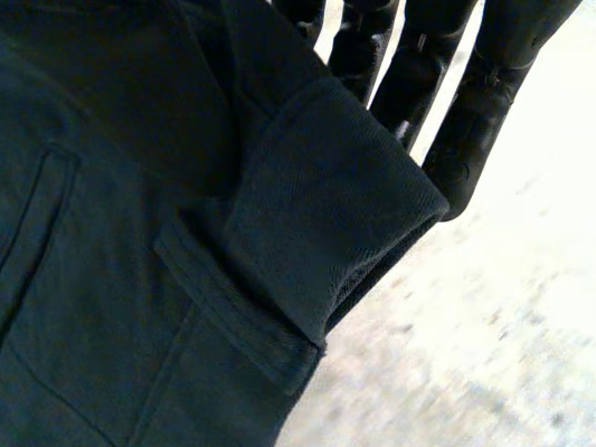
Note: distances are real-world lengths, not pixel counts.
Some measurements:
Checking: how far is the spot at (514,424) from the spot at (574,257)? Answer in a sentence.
Measured point to point, the spot at (514,424) and the spot at (574,257) are 23.6 cm apart.
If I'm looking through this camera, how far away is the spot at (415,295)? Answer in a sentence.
The distance between the lens and the spot at (415,295) is 55.7 cm.
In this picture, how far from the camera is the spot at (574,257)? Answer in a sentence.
In this image, the depth of the spot at (574,257) is roughly 57.2 cm.
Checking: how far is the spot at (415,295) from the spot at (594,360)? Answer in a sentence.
The spot at (594,360) lies at a distance from the spot at (415,295) of about 21.4 cm.
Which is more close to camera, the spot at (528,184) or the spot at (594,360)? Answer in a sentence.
In the depth comparison of the spot at (528,184) and the spot at (594,360), the closer one is the spot at (594,360).
